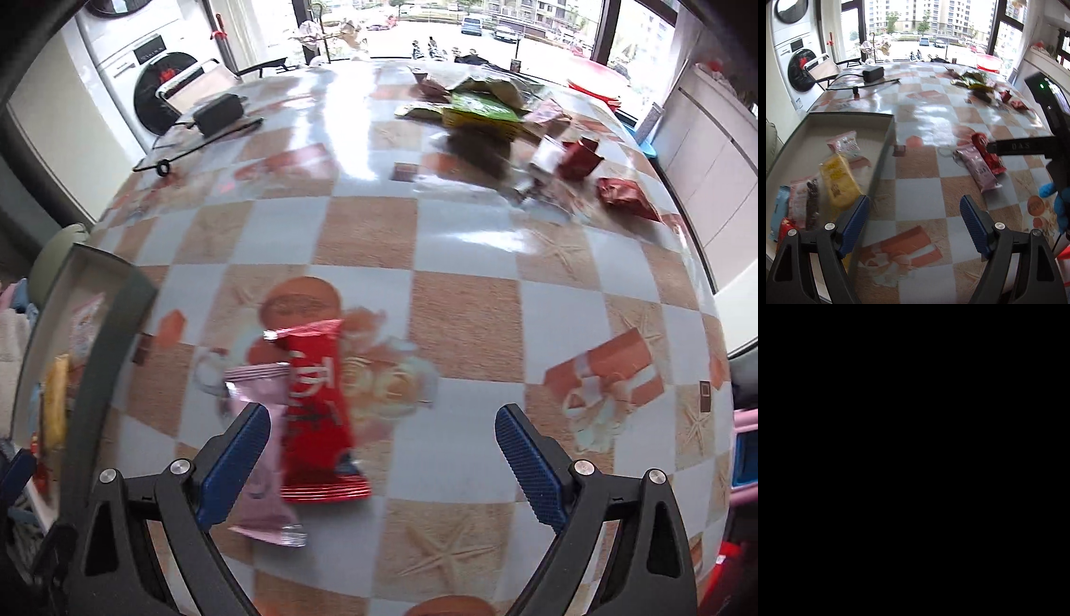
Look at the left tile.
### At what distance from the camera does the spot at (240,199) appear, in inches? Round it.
approximately 8 inches

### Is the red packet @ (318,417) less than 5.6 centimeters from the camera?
nope

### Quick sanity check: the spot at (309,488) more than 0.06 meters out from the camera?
yep

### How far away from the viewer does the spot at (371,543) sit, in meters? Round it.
approximately 0.11 meters

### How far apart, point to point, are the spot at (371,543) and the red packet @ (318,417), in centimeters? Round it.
approximately 7 centimeters

